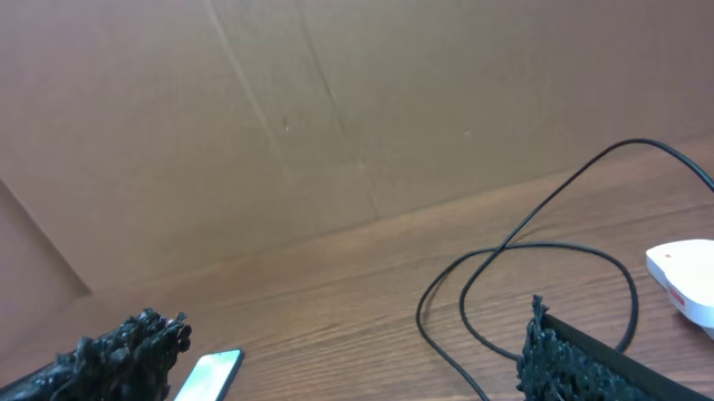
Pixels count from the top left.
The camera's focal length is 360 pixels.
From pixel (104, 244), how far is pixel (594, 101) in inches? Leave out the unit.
41.4
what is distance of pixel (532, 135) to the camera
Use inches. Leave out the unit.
23.0
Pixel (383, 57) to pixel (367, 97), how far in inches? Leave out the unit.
2.7
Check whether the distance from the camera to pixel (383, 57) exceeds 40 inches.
No.
